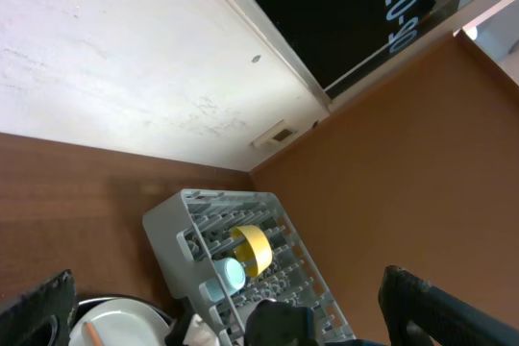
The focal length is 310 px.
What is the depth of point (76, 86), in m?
0.461
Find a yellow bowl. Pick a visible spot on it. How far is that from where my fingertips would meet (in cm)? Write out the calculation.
Where the fingertips would meet: at (227, 284), depth ≈ 9.5 cm
Yellow bowl: at (254, 250), depth ≈ 65.1 cm
Forward = object depth − fingertip depth = 65.1 − 9.5 = 55.6 cm
Right of the fingertips ≈ 5.1 cm
Down from the fingertips ≈ 12.5 cm
Total distance = √(forward² + right² + down²) = √(55.6² + 5.1² + 12.5²) = 57.2 cm
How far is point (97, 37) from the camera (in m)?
0.406
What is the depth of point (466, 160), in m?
0.858
